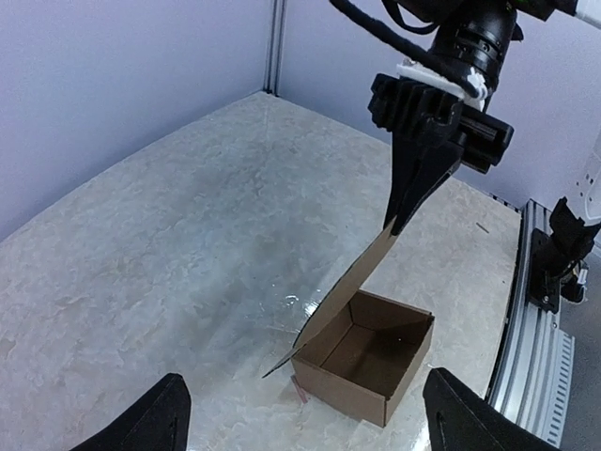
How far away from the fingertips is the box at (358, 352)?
287 millimeters
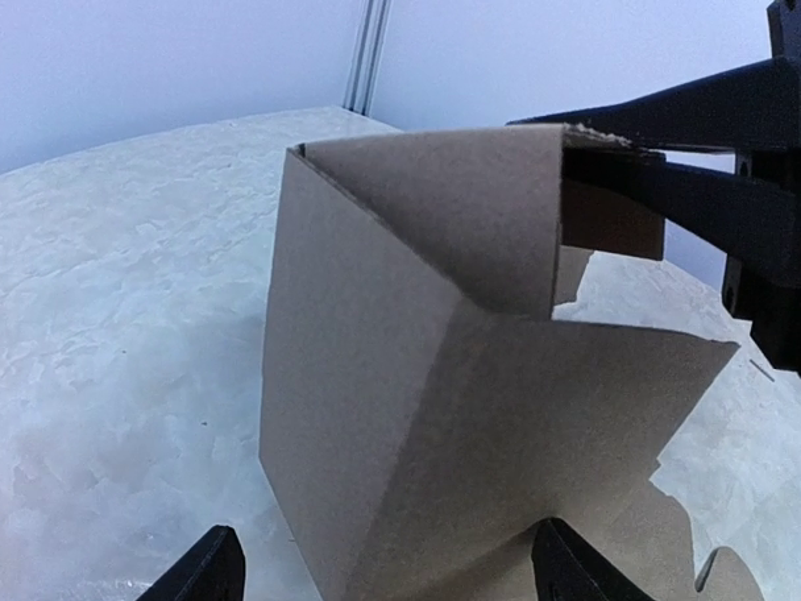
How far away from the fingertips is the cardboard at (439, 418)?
45 millimeters
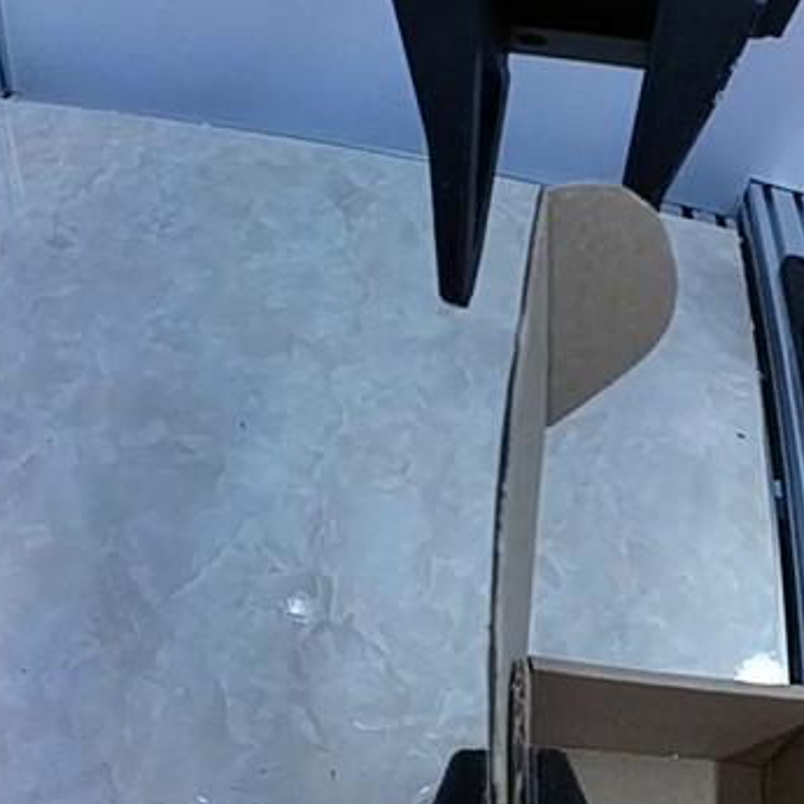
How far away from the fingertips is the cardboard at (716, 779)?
222 millimeters
